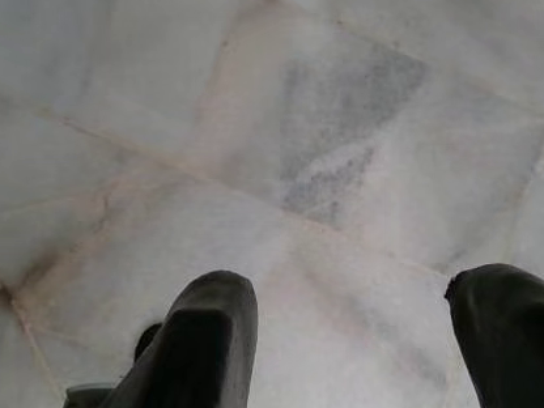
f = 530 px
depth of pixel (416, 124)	696 mm
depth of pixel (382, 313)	660 mm
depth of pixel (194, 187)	663 mm
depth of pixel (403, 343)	657 mm
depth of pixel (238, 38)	693 mm
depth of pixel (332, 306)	657 mm
